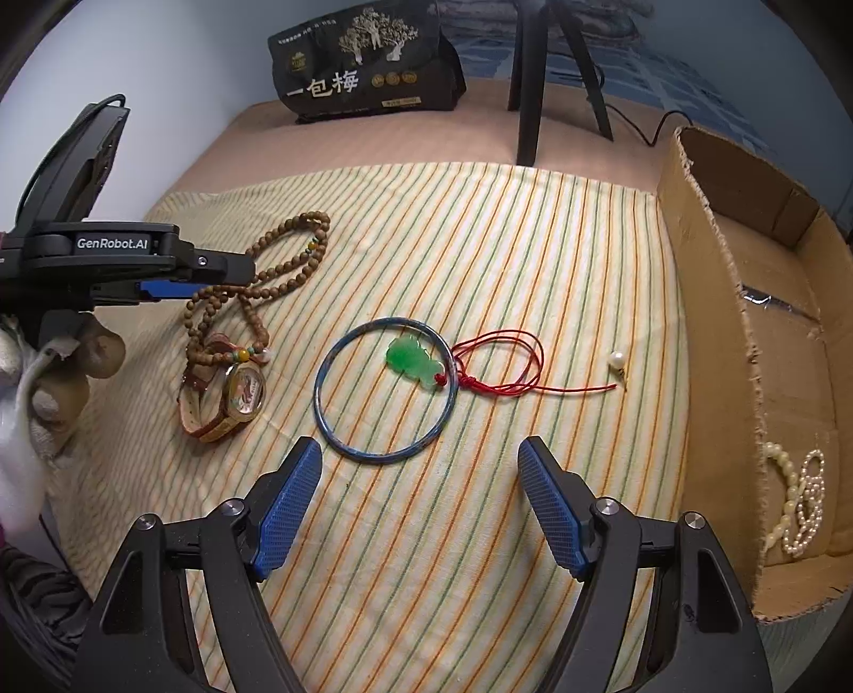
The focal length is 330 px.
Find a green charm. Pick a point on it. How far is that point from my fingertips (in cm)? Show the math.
Where the fingertips would meet: at (422, 445), depth ≈ 12.9 cm
Green charm: at (407, 357), depth ≈ 15.7 cm
Ahead = object depth - fingertip depth = 15.7 - 12.9 = 2.8 cm
Right of the fingertips ≈ -0.7 cm
Down from the fingertips ≈ -3.5 cm
Distance = sqrt(ahead^2 + right^2 + down^2) = sqrt(2.8^2 + (-0.7)^2 + (-3.5)^2) = 4.5 cm
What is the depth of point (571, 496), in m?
0.076
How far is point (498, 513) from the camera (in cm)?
11.8
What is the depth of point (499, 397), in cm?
14.0
